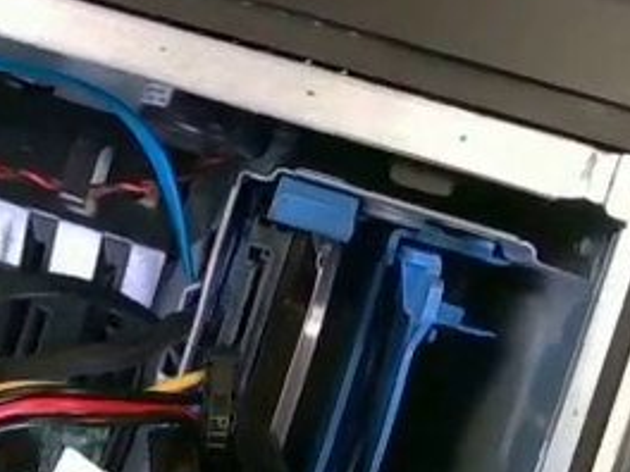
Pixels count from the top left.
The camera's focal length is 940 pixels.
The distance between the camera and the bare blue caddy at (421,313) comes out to 19.8 centimeters.
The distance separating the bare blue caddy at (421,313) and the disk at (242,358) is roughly 3.8 centimeters.
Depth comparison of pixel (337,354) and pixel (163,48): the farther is pixel (337,354).
